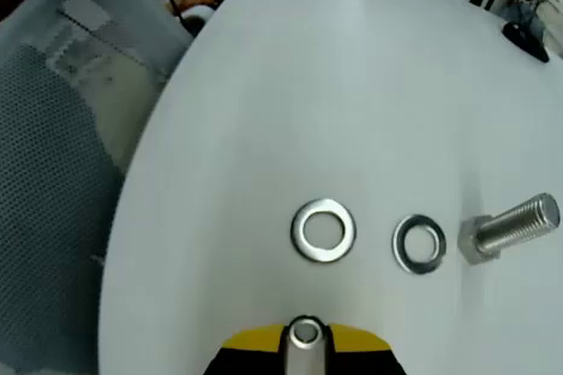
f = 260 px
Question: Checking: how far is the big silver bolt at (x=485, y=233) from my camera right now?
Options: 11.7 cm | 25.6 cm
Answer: 11.7 cm

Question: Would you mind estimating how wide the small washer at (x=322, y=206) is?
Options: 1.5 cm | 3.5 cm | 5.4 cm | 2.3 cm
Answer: 3.5 cm

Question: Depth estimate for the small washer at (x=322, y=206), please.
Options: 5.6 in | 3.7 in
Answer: 5.6 in

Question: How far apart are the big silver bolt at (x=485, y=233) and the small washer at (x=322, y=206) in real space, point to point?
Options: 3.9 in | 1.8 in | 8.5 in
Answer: 3.9 in

